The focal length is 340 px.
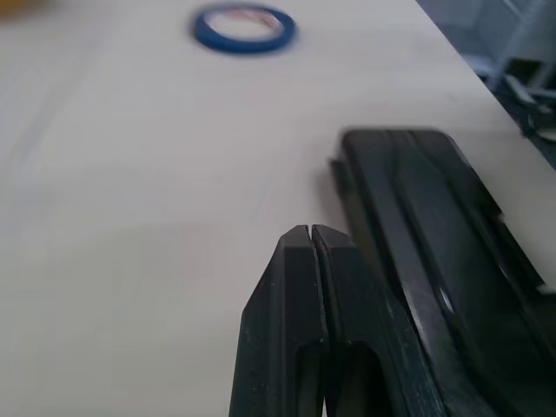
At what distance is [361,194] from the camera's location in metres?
0.199

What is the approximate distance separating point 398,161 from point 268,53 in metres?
0.198

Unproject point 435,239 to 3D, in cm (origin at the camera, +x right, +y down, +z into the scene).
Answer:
(8.3, 1.5, 18.0)

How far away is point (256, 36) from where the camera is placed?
0.358 metres

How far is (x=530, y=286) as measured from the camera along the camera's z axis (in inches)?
6.55

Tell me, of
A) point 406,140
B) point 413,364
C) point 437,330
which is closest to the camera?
point 413,364

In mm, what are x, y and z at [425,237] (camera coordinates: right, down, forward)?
(78, 14, 180)

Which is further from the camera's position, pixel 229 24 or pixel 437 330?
pixel 229 24

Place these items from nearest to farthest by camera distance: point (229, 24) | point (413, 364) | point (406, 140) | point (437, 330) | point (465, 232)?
point (413, 364), point (437, 330), point (465, 232), point (406, 140), point (229, 24)

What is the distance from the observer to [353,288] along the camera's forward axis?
65 mm

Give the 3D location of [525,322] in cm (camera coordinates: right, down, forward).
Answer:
(11.0, 5.0, 15.1)

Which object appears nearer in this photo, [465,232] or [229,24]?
[465,232]

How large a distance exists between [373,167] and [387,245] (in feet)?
0.193

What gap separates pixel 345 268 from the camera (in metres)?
0.069

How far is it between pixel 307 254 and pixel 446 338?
0.342 feet

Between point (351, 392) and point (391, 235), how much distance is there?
129 millimetres

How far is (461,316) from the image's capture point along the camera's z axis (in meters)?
0.151

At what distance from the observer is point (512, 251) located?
180 millimetres

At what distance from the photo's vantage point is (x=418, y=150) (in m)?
0.227

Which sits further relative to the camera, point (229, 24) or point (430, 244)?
point (229, 24)

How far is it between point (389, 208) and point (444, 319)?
65 mm

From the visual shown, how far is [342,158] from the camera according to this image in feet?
0.739

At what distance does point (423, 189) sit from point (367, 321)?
0.164 metres
